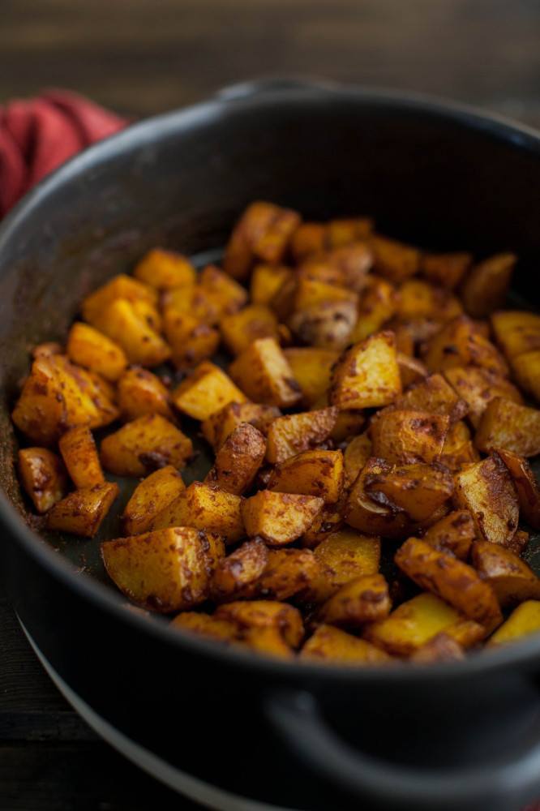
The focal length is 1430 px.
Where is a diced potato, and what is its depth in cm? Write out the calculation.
Position in the image: (161, 567)
Edges: (105, 564), (210, 570)
Span in the image = √((210 − 105)² + (570 − 564)²) = 105 px
Actual span ≈ 3.6 cm
Depth = focal length × actual span ÷ span in the image = 1430 × 3.6 ÷ 105 = 49.0 cm
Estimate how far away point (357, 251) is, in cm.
64.2
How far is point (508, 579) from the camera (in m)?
0.48
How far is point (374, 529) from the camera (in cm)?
51.0
